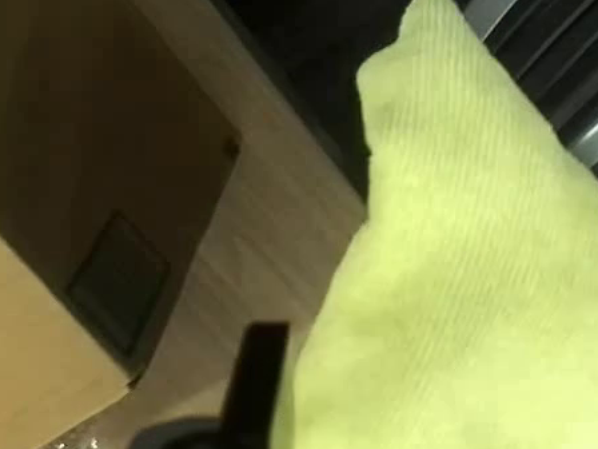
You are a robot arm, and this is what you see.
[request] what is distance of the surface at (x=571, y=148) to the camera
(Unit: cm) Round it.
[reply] 24 cm
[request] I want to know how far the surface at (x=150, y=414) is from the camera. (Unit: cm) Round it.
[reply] 73 cm
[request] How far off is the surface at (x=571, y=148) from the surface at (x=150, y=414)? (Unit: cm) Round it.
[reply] 54 cm
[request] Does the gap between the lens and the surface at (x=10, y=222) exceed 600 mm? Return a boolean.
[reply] False
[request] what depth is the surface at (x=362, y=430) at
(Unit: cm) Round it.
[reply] 23 cm
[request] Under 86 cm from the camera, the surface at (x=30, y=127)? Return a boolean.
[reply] True
